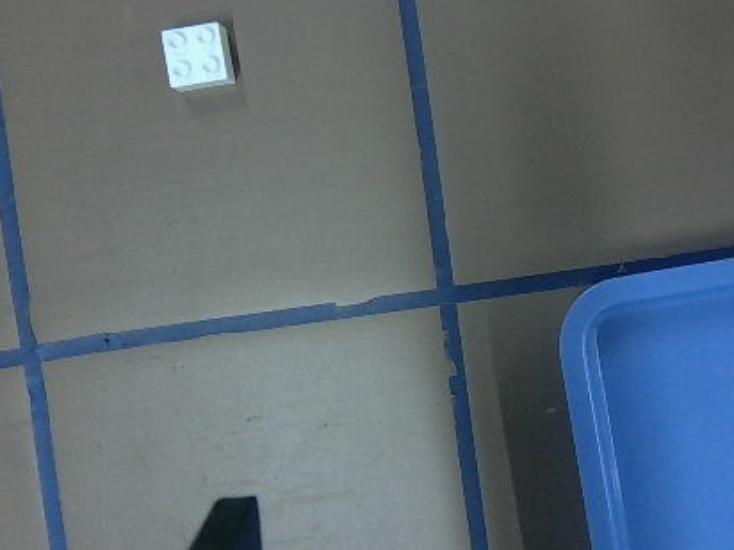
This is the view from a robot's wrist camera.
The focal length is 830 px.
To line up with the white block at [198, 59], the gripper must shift left.
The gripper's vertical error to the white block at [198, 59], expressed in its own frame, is 0.11 m up.
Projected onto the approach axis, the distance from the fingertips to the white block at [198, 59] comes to 0.30 m.
